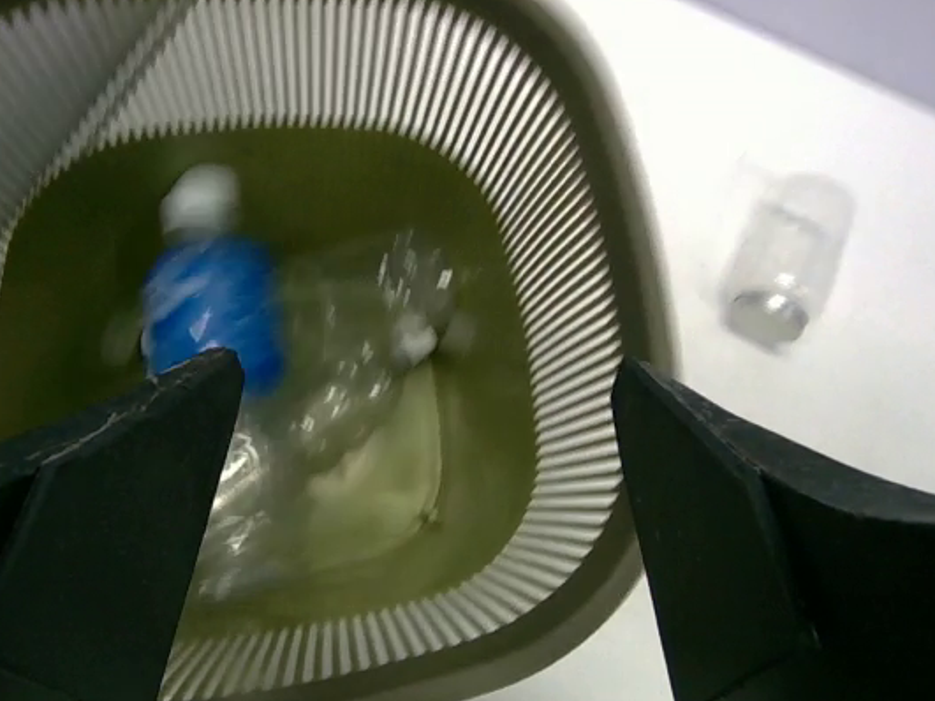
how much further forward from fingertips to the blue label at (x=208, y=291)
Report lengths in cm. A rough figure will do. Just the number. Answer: 15
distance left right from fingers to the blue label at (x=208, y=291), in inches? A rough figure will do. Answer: left 5
